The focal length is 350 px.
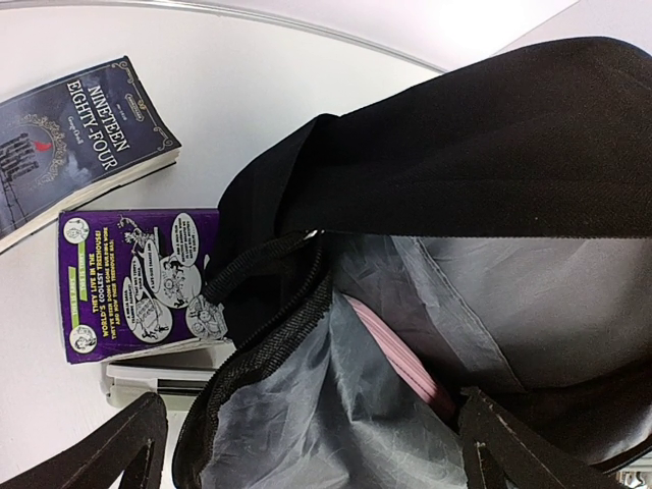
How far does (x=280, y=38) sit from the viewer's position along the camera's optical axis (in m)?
0.462

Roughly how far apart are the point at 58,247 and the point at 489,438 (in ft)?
1.034

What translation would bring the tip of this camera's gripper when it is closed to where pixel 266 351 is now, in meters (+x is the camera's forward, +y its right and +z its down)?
(0.026, -0.019, -0.011)

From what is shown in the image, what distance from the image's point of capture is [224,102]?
38.5 centimetres

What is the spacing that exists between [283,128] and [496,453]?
41.0 cm

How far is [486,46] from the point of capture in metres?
0.671

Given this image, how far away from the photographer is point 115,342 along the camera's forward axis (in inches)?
9.58

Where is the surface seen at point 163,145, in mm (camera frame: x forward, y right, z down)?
(303, -148, -89)

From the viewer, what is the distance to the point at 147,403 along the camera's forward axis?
8.1 centimetres

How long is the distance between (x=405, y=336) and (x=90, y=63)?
0.432m

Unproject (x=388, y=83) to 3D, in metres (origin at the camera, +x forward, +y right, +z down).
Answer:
(0.571, 0.127, -0.278)

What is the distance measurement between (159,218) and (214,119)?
5.68 inches

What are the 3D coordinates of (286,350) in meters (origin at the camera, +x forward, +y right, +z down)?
(0.122, -0.011, 0.041)

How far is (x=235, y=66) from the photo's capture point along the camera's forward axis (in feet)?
1.333

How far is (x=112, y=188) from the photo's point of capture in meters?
0.288

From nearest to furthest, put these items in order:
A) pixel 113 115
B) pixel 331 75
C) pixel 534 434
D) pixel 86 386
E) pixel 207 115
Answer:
pixel 534 434
pixel 86 386
pixel 113 115
pixel 207 115
pixel 331 75

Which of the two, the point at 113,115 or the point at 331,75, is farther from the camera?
the point at 331,75

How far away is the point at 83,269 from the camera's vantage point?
0.245 metres

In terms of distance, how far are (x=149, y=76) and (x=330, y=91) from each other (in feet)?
0.853

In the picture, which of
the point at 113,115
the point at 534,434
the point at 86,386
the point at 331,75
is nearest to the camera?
the point at 534,434

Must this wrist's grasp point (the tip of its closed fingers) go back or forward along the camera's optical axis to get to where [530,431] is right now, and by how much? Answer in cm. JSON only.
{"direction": "back", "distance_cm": 2.8}

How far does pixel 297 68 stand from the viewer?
0.462 meters

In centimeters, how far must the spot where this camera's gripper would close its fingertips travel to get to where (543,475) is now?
6.4

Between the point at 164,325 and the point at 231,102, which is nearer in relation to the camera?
the point at 164,325

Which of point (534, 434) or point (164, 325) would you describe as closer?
point (534, 434)

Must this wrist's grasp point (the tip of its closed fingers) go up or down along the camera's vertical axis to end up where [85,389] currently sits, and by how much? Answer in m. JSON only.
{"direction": "down", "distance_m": 0.081}

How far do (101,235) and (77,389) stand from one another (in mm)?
139
